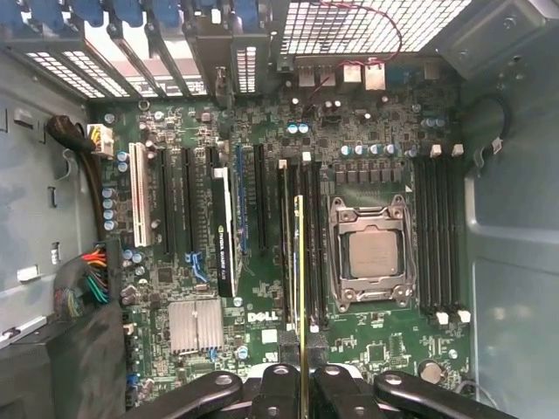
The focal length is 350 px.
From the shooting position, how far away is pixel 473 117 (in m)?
0.30

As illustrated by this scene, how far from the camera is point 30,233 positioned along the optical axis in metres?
0.21

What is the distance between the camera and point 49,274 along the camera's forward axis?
226 millimetres

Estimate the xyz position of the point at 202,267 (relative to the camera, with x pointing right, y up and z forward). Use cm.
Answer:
(-6.6, -4.6, 30.1)

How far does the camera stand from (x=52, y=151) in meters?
0.24

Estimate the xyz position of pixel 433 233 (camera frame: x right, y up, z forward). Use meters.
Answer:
(0.141, -0.017, 0.312)

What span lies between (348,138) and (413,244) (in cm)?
11.3

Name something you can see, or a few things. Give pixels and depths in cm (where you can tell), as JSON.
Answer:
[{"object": "socket", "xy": [373, 253], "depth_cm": 30.5}, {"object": "stick", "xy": [300, 262]}]

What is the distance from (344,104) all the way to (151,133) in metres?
0.17

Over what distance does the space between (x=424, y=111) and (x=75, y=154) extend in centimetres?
29.7

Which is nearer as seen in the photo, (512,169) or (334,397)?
(334,397)

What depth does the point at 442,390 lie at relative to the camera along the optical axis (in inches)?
4.07

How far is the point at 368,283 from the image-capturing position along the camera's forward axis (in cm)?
30.5

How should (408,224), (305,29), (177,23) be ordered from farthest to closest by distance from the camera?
(408,224) > (305,29) > (177,23)

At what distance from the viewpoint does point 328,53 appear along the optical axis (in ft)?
0.89

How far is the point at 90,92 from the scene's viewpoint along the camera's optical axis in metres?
0.27

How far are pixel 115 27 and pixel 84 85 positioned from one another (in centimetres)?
8.7

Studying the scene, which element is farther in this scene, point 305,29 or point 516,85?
point 516,85
